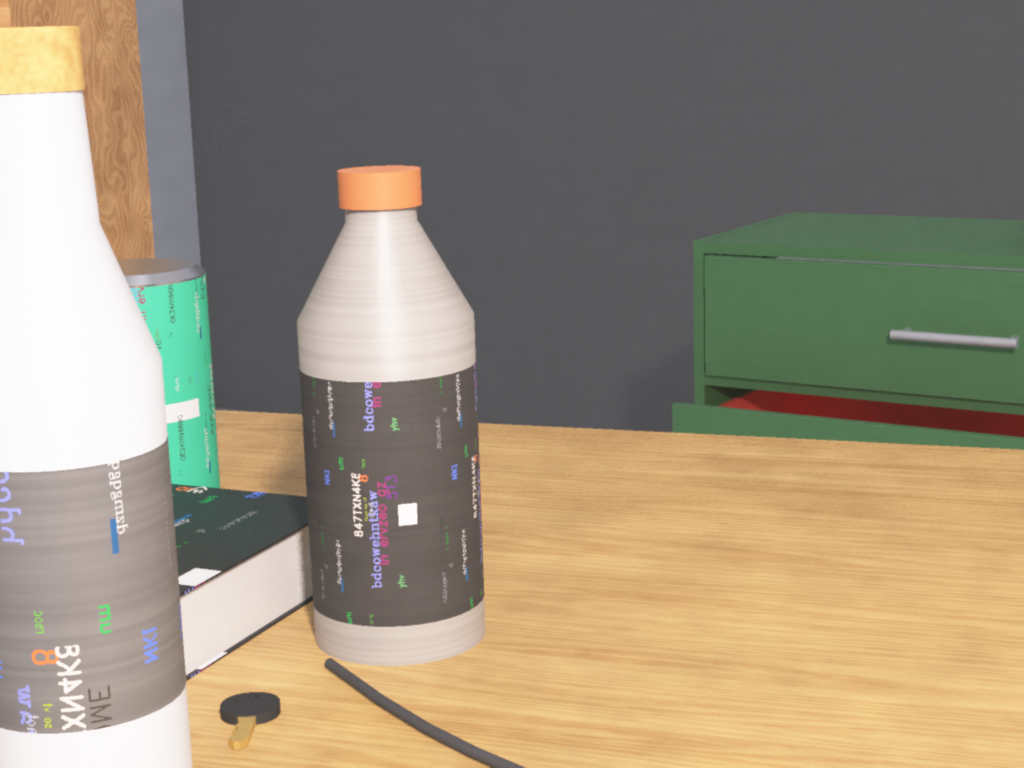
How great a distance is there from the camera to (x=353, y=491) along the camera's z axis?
23.90 inches

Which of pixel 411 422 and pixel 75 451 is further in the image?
pixel 411 422

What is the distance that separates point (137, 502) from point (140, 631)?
0.121 feet

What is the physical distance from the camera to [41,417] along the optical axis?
451 millimetres

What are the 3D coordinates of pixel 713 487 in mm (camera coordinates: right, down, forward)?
(99, 51, 837)

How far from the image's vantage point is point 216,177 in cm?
492.6

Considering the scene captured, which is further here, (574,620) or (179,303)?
(179,303)

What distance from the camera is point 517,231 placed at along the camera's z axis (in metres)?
4.420

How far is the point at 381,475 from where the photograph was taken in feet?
1.980

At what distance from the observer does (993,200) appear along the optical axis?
12.309 ft

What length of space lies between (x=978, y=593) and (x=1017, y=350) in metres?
1.283

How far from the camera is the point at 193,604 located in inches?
24.22

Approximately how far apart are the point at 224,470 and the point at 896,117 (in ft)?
10.405

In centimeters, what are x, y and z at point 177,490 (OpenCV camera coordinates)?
(-14.5, 4.6, 73.8)

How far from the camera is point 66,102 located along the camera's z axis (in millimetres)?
455

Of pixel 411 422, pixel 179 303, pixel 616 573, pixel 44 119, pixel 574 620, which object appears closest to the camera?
pixel 44 119

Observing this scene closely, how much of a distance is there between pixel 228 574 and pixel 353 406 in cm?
8.8
